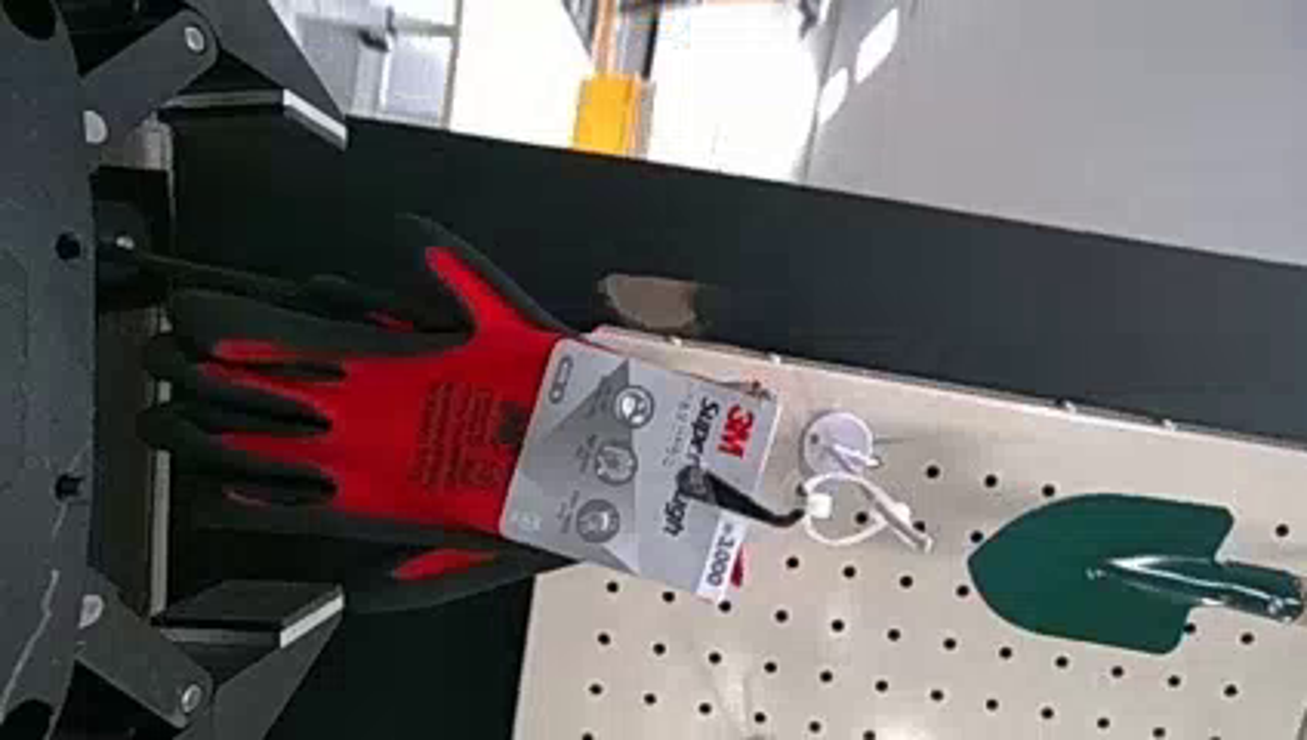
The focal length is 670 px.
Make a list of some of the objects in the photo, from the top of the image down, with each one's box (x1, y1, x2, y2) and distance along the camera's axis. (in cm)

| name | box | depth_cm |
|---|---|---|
| red and black glove | [142, 216, 570, 607] | 24.2 |
| white pegboard | [515, 330, 1307, 740] | 34.0 |
| green trowel | [968, 493, 1304, 654] | 23.9 |

